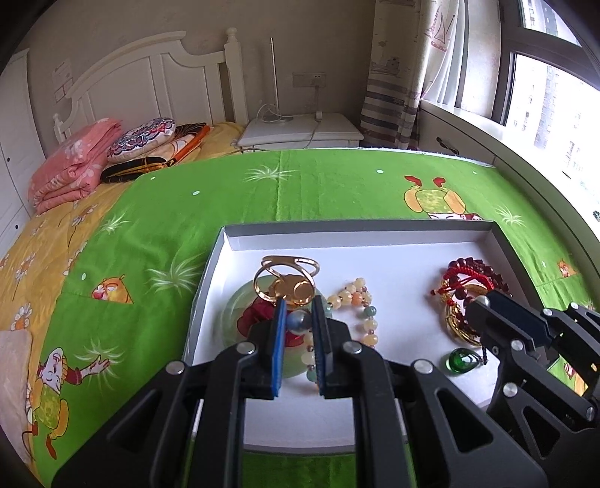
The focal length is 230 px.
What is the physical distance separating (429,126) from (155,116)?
1.403 m

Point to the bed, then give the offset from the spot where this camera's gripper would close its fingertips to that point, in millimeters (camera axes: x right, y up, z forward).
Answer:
(337, 187), offset (51, 113, 163)

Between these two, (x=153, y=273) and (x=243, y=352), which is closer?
(x=243, y=352)

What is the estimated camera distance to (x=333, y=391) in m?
0.064

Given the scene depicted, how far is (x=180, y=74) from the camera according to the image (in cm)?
86.9

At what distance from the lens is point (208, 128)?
3.297 ft

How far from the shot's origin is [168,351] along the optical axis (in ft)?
0.491

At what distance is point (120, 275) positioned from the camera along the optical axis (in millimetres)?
203

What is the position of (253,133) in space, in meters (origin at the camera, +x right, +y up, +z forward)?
(-0.203, 0.510, 0.932)

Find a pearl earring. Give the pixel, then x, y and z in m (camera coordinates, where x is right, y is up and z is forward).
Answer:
(299, 321), at (0.000, -0.037, 0.113)

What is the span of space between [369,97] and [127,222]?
1.023m

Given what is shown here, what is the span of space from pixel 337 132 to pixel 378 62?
396mm

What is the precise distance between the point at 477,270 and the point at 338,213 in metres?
0.164

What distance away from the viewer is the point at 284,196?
11.17 inches

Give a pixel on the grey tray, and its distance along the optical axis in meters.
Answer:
(210, 270), 0.170 meters

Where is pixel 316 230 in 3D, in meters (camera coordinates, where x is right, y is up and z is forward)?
(0.015, 0.015, 0.203)

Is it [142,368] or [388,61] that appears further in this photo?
[388,61]

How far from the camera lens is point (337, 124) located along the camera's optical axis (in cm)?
96.6

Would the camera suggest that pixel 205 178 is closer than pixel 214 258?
No

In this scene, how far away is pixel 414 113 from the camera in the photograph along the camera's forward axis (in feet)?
2.180
